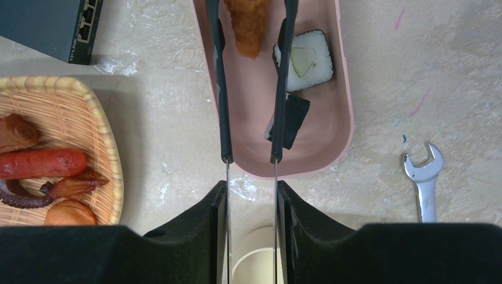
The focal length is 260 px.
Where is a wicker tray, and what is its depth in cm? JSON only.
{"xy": [54, 102], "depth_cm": 22.2}
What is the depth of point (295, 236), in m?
0.08
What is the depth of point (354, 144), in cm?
23.8
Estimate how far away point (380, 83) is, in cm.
22.4
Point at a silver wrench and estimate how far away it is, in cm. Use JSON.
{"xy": [424, 174], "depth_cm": 23.3}
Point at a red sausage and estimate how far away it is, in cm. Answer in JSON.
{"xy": [49, 163], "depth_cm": 22.3}
